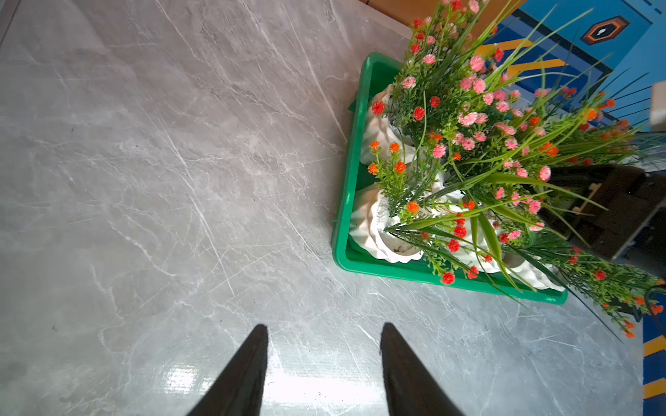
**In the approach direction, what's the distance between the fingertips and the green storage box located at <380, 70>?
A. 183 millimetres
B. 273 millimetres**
B. 273 millimetres

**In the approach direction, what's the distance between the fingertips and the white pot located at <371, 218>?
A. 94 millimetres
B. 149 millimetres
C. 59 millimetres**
B. 149 millimetres

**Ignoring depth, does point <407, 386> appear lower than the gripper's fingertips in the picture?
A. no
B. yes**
B. yes

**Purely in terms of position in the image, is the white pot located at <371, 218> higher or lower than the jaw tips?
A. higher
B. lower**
A. higher

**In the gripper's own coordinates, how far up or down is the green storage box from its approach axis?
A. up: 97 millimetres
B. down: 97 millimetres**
A. up: 97 millimetres

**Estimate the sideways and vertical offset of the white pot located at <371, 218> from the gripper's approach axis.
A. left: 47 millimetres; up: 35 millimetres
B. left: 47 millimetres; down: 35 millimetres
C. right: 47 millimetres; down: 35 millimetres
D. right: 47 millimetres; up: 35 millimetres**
C. right: 47 millimetres; down: 35 millimetres

